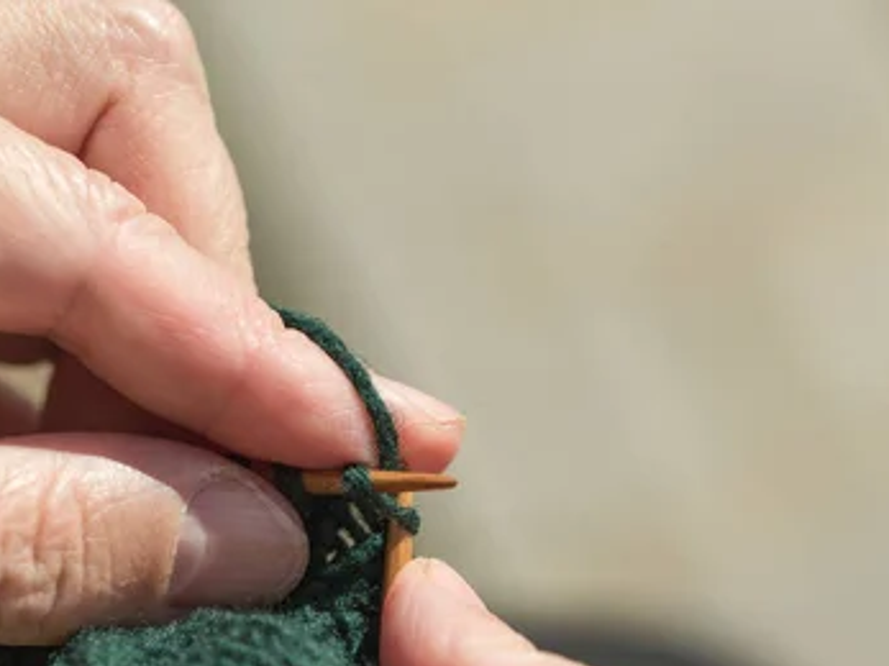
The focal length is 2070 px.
How far is the point at (272, 541) located from the wooden knitting needle @ (377, 480)?
0.013 meters

Give me the range from the camera to the point at (272, 541).
0.221 meters

Quick sanity check: the wooden knitting needle @ (377, 480) more than 0.1 meters out from the camera?
yes

How far is the point at (101, 452) from me, looking through this camera?
0.222 meters

